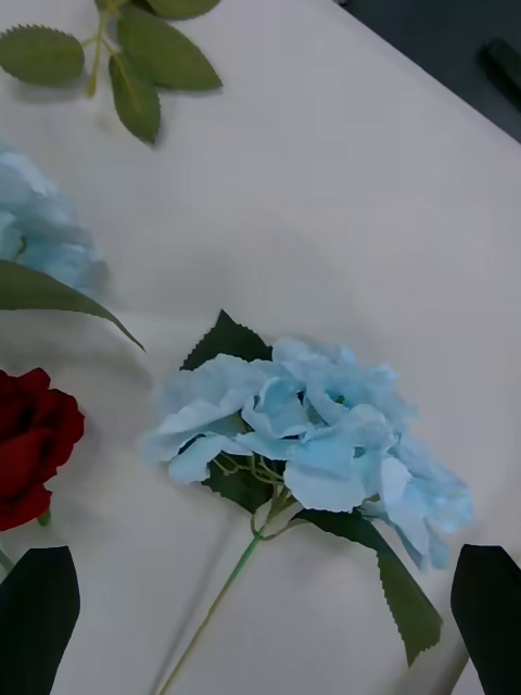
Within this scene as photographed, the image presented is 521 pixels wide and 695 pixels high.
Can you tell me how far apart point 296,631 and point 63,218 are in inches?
11.18

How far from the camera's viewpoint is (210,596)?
0.268 meters

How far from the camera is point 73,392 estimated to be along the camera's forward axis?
0.814ft

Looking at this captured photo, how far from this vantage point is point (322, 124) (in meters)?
0.264

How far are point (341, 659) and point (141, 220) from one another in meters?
0.313

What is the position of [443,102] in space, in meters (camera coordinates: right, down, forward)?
(0.123, -0.161, 0.276)

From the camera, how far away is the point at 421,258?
279 millimetres

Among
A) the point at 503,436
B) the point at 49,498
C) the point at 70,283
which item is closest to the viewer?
the point at 49,498

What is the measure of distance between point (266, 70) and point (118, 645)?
36.4cm

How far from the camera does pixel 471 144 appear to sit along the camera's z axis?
0.920 ft

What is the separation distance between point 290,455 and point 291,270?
0.124 meters

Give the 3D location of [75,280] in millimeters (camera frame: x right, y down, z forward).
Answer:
(-97, -37, 229)

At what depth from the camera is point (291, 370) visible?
0.202m

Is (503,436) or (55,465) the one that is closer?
(55,465)

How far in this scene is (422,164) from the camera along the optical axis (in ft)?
0.904

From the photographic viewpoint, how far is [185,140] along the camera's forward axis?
0.251 m

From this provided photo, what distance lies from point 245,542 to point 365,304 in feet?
0.557

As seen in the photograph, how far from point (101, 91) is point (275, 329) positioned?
170mm

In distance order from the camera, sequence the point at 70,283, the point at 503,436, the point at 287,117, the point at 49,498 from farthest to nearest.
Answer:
the point at 503,436, the point at 287,117, the point at 70,283, the point at 49,498

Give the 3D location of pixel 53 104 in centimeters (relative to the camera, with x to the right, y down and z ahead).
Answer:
(-11.4, -13.8, 23.8)

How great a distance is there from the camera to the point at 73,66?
22.7 centimetres

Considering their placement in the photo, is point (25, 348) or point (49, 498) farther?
point (25, 348)

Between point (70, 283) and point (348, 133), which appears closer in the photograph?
point (70, 283)
